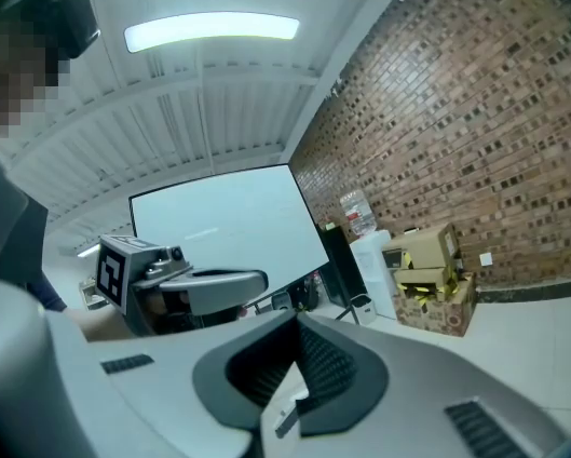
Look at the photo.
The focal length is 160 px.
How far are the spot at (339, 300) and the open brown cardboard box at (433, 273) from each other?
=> Going straight from the spot at (339, 300) to the open brown cardboard box at (433, 273) covers 53.7 inches.
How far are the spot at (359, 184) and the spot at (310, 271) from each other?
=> Going straight from the spot at (359, 184) to the spot at (310, 271) covers 43.9 inches.
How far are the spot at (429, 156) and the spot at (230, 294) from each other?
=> Going straight from the spot at (429, 156) to the spot at (230, 294) covers 58.6 inches.
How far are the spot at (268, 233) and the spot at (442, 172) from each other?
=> Going straight from the spot at (268, 233) to the spot at (442, 172) covers 53.7 inches.
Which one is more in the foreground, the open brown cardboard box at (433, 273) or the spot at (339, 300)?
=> Looking at the open brown cardboard box at (433, 273) and the spot at (339, 300), the camera sits closer to the open brown cardboard box at (433, 273).
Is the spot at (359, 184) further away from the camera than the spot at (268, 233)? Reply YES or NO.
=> YES.
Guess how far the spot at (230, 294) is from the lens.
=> The distance from the camera to the spot at (230, 294) comes out to 6.9 inches.
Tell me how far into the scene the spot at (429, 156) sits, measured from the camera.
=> The camera is separated from the spot at (429, 156) by 35.4 inches.
